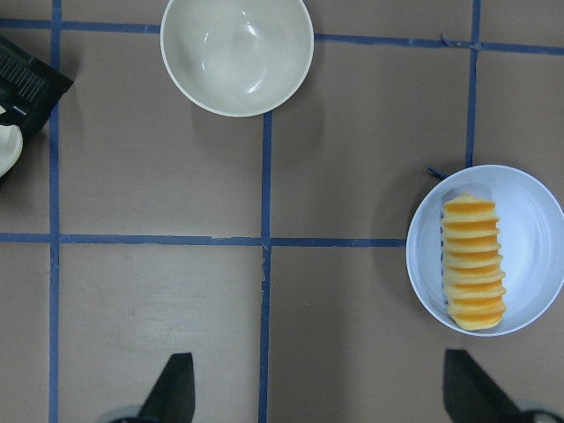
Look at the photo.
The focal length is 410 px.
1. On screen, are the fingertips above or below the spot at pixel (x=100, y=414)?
above
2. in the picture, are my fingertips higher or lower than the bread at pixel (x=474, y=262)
lower
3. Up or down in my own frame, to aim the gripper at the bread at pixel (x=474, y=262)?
down
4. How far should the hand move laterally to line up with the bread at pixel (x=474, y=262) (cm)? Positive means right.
+19.5
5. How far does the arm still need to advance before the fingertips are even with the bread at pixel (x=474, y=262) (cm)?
29.0
